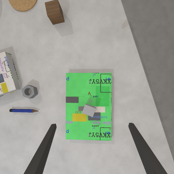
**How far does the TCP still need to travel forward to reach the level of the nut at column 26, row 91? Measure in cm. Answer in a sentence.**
The forward distance from the fingertips along the tool axis to the nut at column 26, row 91 is 20.4 centimeters.

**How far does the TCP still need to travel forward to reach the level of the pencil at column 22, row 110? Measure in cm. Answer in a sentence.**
The forward distance from the fingertips along the tool axis to the pencil at column 22, row 110 is 17.3 centimeters.

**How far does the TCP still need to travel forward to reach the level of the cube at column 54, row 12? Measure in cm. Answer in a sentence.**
The forward distance from the fingertips along the tool axis to the cube at column 54, row 12 is 28.7 centimeters.

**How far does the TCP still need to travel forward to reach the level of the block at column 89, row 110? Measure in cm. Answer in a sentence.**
The forward distance from the fingertips along the tool axis to the block at column 89, row 110 is 13.3 centimeters.

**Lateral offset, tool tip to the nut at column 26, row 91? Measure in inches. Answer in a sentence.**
The off-center distance of the nut at column 26, row 91 from the gripper centerline is 8.2 inches to the left.

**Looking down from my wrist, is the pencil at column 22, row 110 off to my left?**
Yes

